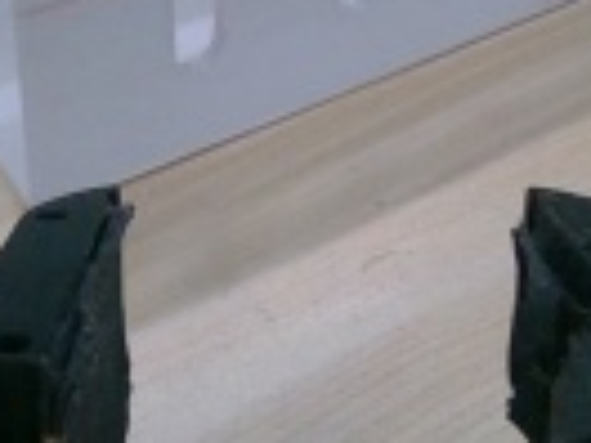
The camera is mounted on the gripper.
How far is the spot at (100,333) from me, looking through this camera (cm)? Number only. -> 9.0
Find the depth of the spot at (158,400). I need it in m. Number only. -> 0.171
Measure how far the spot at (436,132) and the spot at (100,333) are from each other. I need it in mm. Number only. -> 146
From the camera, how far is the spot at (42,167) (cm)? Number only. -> 18.0
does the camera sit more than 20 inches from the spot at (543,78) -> Nope.
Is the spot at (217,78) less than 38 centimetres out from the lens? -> Yep.
